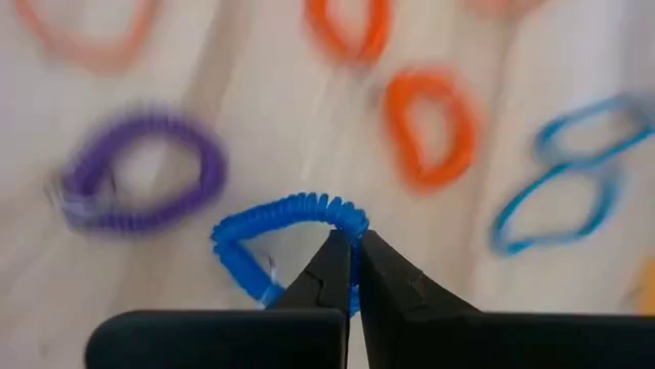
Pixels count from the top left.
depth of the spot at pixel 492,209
~15.7 cm
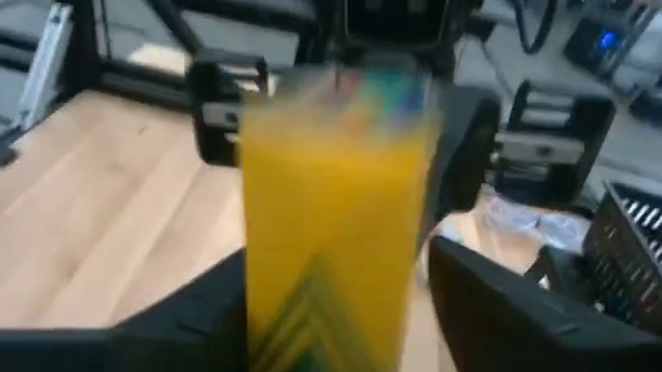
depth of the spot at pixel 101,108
~51.4 cm
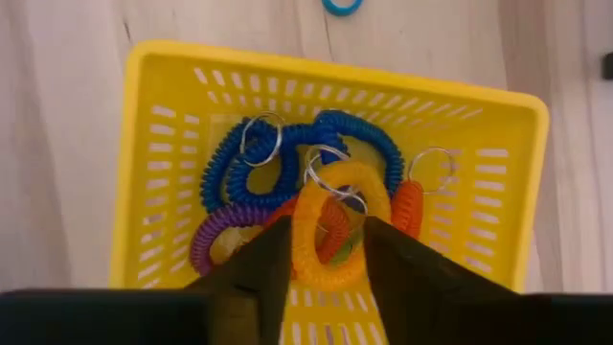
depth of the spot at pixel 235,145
~14.6 cm
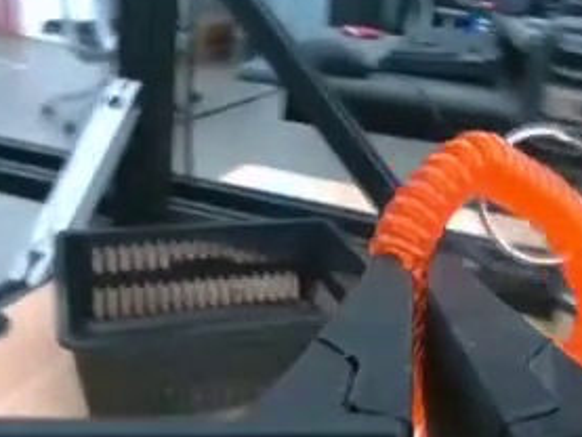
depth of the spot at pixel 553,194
~11.2 cm
